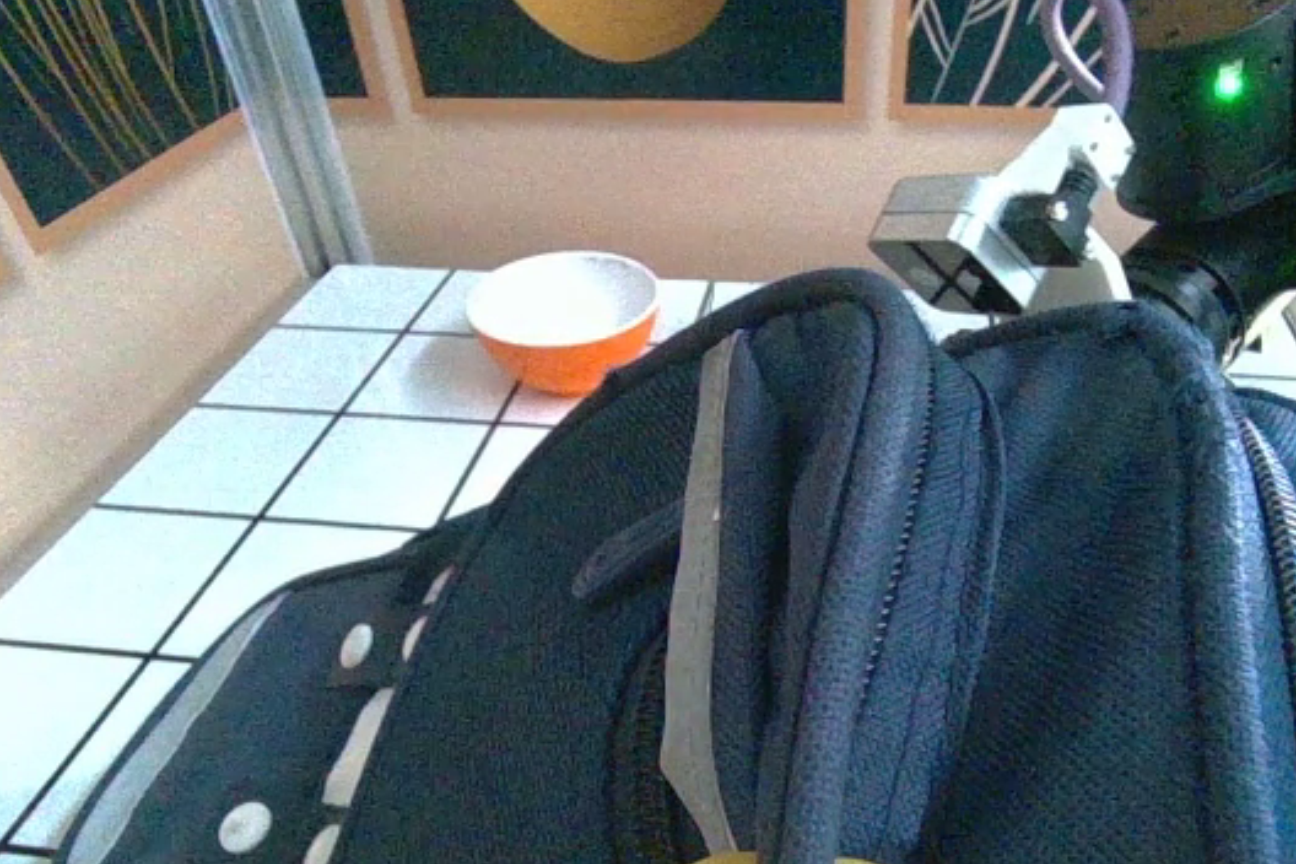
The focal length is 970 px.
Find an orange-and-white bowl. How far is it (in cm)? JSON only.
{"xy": [558, 320], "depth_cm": 62.2}
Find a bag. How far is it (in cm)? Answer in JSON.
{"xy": [1039, 622], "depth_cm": 11.8}
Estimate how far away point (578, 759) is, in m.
0.15
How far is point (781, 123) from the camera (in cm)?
68.9
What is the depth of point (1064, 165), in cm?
26.8
